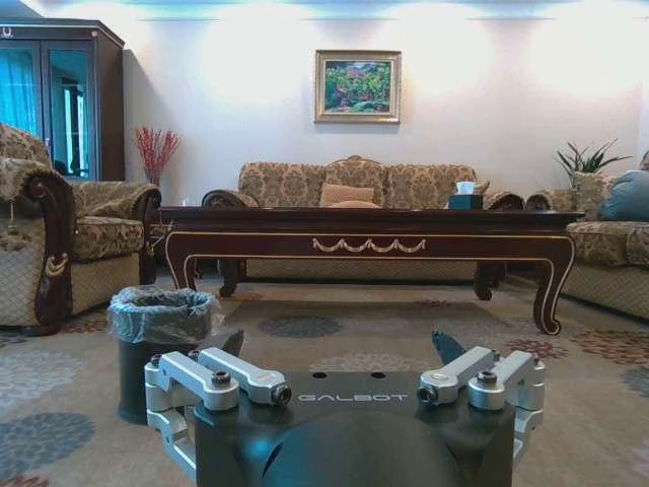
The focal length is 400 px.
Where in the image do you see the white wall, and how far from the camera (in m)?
(527, 113), 3.641 m

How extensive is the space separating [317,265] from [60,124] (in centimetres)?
260.0

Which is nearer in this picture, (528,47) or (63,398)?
(63,398)

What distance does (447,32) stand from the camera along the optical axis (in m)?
3.62

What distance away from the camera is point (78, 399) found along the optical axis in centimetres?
101.2

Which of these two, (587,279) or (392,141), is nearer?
(587,279)

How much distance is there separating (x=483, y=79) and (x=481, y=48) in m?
0.29

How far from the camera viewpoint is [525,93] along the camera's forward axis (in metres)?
3.63

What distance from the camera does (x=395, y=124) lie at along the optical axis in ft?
12.06

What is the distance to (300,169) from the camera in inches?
135.71

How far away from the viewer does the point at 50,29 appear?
3.26 metres

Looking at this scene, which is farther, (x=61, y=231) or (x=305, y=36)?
(x=305, y=36)

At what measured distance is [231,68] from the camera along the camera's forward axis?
3.67 metres

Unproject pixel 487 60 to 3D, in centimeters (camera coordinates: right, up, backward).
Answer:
(154.2, 170.5, -362.1)

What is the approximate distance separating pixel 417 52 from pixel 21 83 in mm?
3483

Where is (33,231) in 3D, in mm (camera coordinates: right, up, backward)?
(-1078, 53, -1487)

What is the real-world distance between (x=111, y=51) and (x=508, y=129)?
3.65 m

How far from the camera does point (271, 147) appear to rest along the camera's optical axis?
12.189 feet
